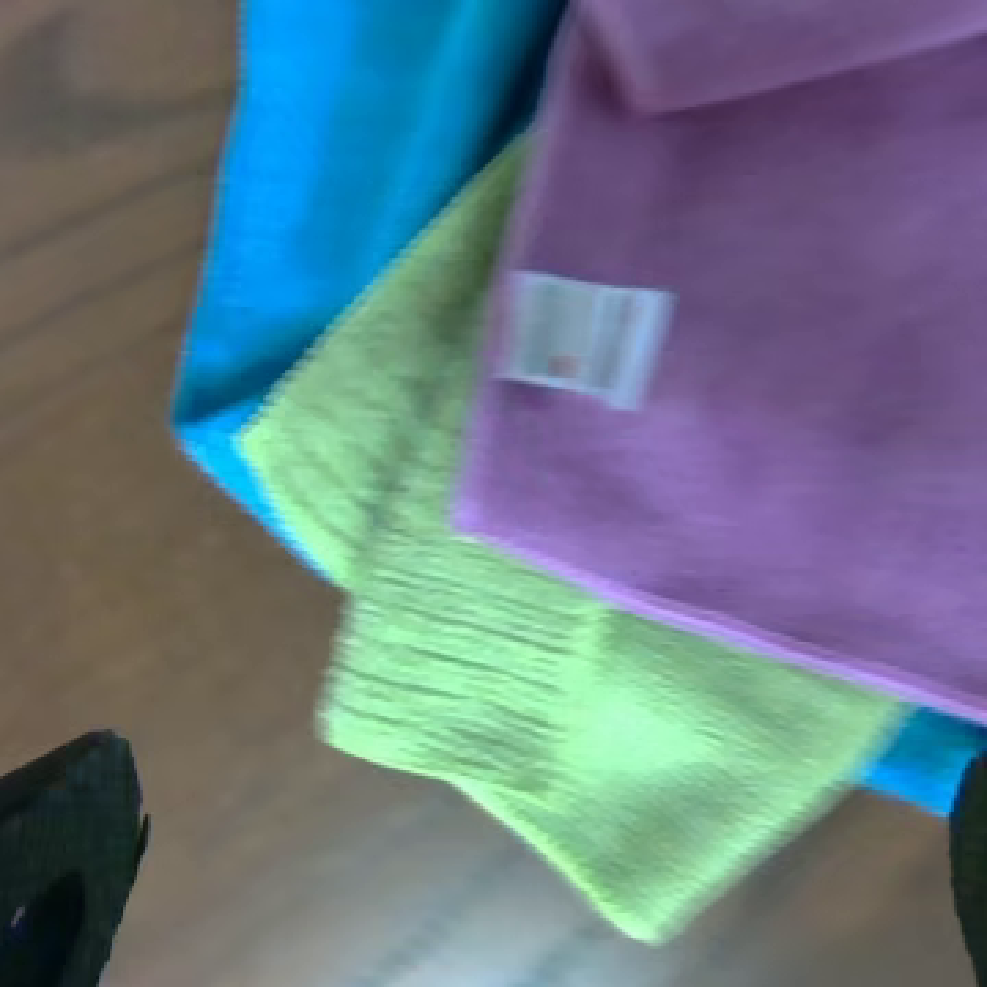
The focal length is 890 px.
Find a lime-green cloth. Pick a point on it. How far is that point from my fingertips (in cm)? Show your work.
Where the fingertips would meet: pixel (538, 816), depth ≈ 9.5 cm
Lime-green cloth: pixel (653, 749), depth ≈ 17.9 cm
Ahead = object depth − fingertip depth = 17.9 − 9.5 = 8.4 cm
Right of the fingertips ≈ 2.3 cm
Down from the fingertips ≈ 1.8 cm
Straight-line distance = √(ahead² + right² + down²) = √(8.4² + 2.3² + 1.8²) = 8.9 cm
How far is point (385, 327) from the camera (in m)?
0.18
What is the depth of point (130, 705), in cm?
21.7
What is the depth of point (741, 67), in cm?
16.6
